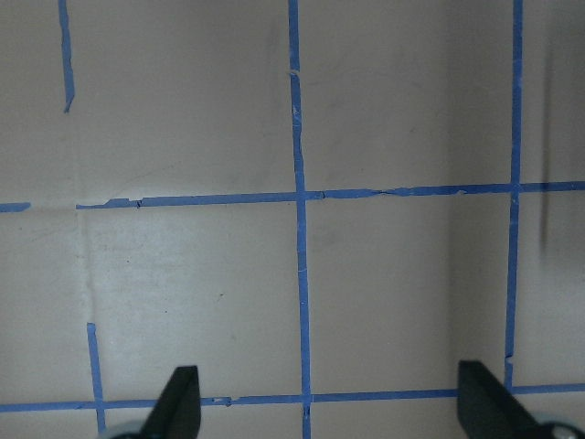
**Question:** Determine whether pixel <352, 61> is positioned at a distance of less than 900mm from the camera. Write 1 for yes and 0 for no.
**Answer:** 1

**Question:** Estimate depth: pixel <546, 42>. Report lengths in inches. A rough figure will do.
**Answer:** The depth is 18in.

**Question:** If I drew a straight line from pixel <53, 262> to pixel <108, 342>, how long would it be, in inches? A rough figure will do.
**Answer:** ~4in

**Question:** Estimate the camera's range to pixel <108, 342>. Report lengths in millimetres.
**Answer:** It's roughly 496mm from the lens.

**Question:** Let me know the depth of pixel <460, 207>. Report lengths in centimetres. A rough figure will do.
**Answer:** It's about 48cm away.

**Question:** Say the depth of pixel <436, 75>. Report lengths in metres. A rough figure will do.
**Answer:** Depth: 0.46m.

